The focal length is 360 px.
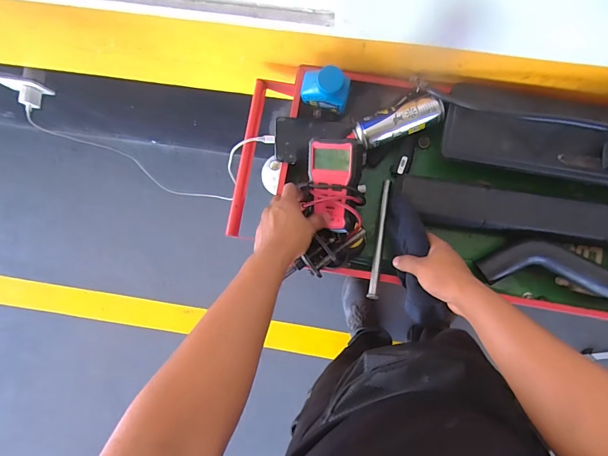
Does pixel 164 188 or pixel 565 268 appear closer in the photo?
pixel 565 268

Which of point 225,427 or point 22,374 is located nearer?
point 225,427

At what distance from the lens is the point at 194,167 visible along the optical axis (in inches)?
54.15

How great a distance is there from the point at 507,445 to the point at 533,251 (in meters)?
0.34

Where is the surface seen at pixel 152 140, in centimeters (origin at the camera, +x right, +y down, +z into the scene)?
(-56.2, -32.8, 140.0)

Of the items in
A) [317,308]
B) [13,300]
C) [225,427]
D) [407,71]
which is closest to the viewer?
[225,427]

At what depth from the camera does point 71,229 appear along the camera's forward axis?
148.7 centimetres

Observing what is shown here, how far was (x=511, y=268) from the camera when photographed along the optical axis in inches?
21.67

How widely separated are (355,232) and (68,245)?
4.452 feet

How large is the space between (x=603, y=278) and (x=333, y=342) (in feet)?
2.99

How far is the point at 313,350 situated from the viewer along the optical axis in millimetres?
1264

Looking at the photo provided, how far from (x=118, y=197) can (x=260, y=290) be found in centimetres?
121.6

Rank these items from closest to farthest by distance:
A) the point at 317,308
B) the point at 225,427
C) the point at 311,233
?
the point at 225,427 → the point at 311,233 → the point at 317,308

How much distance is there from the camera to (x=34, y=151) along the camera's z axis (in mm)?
1475

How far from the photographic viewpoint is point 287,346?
1.27 metres

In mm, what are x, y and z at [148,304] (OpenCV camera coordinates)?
(-599, 300, 1460)

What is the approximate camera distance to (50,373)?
1516mm

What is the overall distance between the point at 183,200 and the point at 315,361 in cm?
75.2

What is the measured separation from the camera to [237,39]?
0.61 metres

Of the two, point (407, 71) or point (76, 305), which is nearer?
point (407, 71)

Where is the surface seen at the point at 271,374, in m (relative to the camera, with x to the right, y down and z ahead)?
(-0.104, 0.497, 1.225)

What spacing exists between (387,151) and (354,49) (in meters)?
0.18

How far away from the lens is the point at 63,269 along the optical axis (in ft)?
4.91
